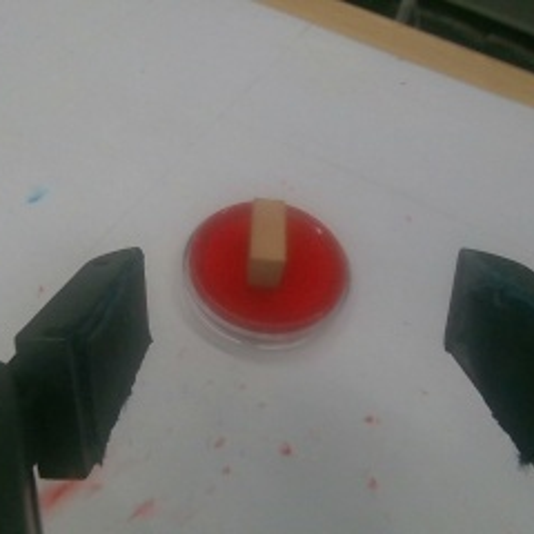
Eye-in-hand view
The block has a width of 15 millimetres.
The camera sees the dish at a depth of 213 millimetres.
Straight-line distance, the dish @ [268, 312] to the block @ [268, 241]: 31 millimetres.
